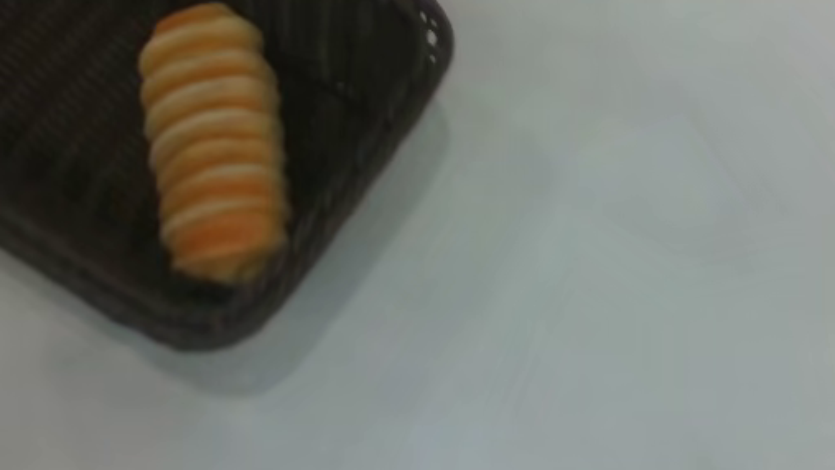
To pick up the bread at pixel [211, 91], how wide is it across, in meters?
approximately 0.060m
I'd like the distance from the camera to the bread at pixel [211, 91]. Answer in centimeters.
approximately 47.0cm
